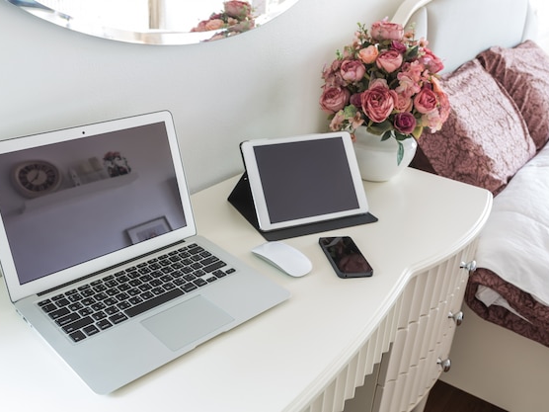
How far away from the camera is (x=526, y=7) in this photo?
2397 millimetres

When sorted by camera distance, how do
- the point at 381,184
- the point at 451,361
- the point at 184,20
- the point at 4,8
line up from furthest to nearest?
the point at 451,361, the point at 381,184, the point at 184,20, the point at 4,8

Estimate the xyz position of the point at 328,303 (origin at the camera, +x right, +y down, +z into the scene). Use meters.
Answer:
(0.09, 0.16, 0.87)

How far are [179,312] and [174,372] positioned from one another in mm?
121

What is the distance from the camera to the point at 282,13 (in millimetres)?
1257

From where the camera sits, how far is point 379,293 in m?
0.91

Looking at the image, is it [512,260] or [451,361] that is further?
[451,361]

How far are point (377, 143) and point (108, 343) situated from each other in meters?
0.81

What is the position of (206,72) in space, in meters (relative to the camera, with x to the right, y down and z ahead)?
(-0.14, -0.28, 1.14)

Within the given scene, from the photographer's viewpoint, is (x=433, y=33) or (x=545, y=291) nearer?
(x=545, y=291)

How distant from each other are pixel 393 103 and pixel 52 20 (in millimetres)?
720

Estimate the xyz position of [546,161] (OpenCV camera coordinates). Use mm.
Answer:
(944, -154, 1865)

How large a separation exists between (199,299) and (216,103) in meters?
0.51

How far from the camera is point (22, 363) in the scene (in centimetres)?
72

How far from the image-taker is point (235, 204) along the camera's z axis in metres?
1.16

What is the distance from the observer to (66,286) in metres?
0.85

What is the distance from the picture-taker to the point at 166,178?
0.98m

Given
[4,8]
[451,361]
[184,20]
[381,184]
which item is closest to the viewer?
[4,8]

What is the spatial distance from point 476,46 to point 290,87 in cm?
102

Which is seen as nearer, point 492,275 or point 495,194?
point 492,275

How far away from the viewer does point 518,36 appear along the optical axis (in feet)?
7.90

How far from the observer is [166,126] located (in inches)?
38.3

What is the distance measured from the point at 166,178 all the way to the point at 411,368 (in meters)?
0.72
